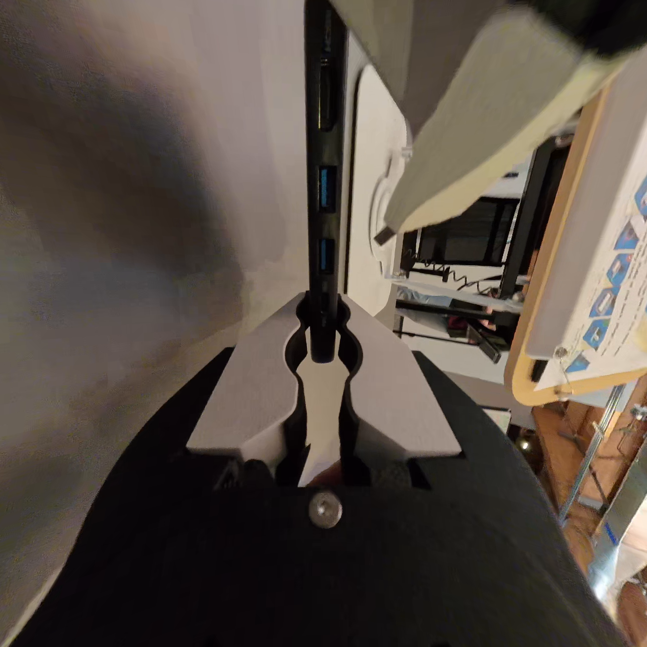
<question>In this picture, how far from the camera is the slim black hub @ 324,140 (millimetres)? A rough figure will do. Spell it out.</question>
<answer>Seventy-nine millimetres</answer>
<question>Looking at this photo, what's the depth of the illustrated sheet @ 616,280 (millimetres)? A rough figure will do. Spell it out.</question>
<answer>Two hundred twenty-nine millimetres</answer>
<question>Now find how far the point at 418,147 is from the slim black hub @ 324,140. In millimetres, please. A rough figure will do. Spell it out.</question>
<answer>Thirty-seven millimetres</answer>
